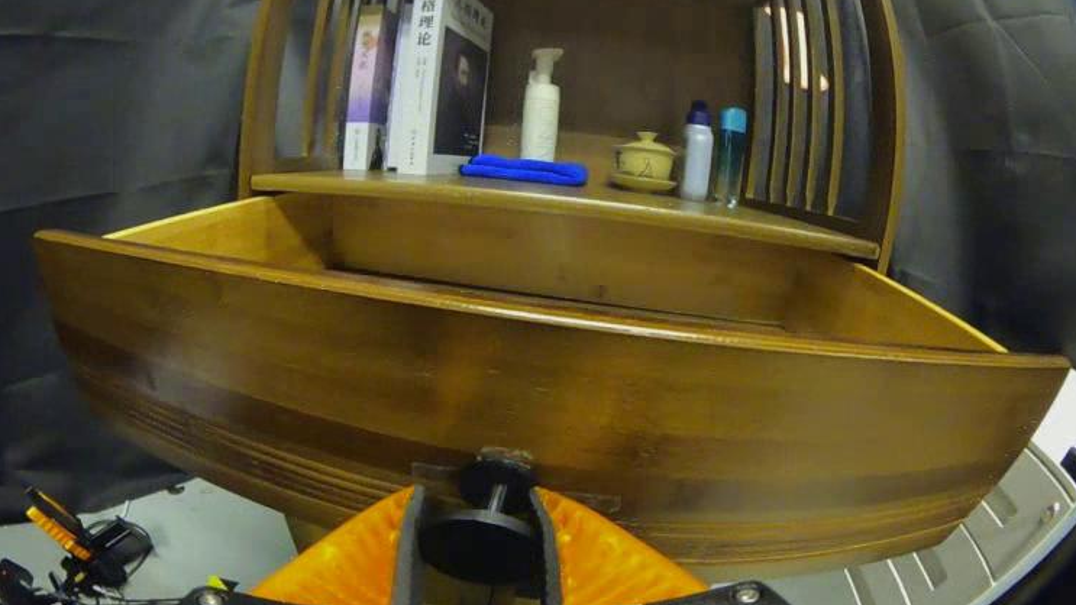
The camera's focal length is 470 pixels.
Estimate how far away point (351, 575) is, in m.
0.084
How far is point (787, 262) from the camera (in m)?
0.365
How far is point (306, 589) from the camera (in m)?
0.076
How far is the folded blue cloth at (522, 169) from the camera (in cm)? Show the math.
Actual size ~ 12.9 cm
Opposite edges: (465, 164), (586, 176)
Size in pixels = sqrt((586 - 465)**2 + (176 - 164)**2) = 122 px
Distance = focal length * actual size / size in pixels = 470 * 12.9 / 122 = 49.7 cm
